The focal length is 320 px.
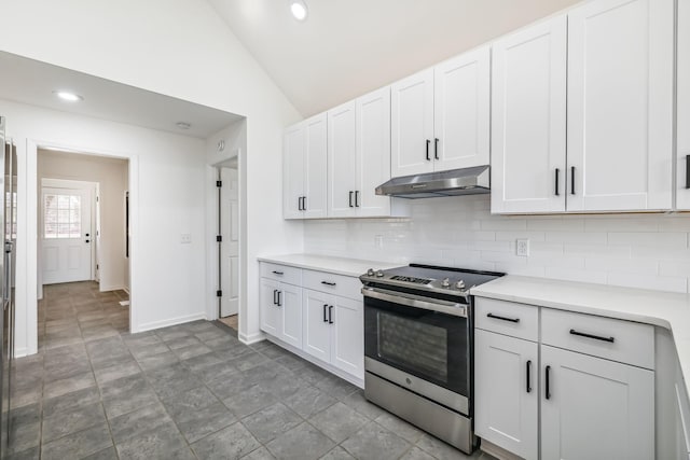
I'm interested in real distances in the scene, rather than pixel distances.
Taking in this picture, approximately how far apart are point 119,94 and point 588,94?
3468 mm

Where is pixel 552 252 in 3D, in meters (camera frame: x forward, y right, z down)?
(2.06, 1.32, 0.14)

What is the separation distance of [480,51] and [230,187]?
339 centimetres

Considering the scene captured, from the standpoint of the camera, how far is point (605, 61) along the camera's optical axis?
5.24ft

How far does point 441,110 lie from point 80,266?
26.0 feet

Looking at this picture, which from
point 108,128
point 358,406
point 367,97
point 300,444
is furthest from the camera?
point 108,128

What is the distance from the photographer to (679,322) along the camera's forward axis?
119 cm

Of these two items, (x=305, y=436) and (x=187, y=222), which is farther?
(x=187, y=222)

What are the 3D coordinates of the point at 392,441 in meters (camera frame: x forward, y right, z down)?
(1.90, 0.28, 1.24)

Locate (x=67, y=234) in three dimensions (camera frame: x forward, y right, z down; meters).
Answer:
(6.70, -5.72, 0.09)

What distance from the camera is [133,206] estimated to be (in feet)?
12.3

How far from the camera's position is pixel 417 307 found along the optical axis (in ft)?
6.35

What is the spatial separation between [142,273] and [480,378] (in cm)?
373

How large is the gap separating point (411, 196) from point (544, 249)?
98 cm

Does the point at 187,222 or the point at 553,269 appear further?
the point at 187,222

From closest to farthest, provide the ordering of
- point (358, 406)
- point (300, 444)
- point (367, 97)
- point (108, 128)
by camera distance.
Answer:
point (300, 444), point (358, 406), point (367, 97), point (108, 128)

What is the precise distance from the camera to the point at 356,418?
212 cm

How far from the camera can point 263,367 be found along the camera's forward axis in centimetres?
285

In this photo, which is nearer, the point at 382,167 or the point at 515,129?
the point at 515,129

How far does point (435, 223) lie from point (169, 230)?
3.20 meters

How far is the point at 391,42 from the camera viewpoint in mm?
2623

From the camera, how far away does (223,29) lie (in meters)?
3.23

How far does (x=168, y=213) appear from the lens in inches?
158
